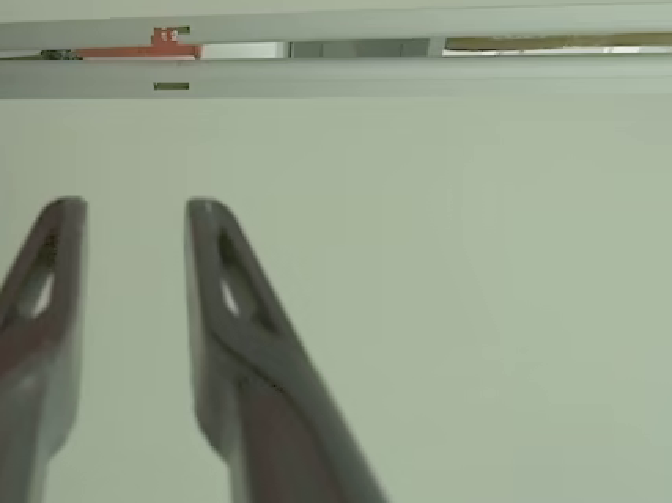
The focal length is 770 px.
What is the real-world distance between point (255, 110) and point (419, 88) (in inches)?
6.17

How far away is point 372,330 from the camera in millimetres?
950

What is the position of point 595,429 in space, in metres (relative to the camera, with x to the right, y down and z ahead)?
(0.306, 0.216, 1.092)

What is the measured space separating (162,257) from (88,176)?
129 millimetres

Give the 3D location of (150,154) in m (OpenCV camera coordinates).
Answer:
(-0.185, -0.098, 0.770)

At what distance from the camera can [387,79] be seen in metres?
0.78

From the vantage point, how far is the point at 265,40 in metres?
0.73

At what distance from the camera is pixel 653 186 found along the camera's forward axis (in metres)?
0.89

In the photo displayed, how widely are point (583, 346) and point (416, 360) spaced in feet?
0.61

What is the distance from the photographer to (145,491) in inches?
41.79

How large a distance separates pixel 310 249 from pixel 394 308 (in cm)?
12.8

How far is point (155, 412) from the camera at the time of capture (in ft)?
3.21

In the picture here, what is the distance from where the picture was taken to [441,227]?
880 mm

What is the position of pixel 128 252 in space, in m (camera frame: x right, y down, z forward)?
(-0.224, 0.003, 0.834)

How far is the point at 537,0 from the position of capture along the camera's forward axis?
763mm

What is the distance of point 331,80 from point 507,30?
0.541 ft

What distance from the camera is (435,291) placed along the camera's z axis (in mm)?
930
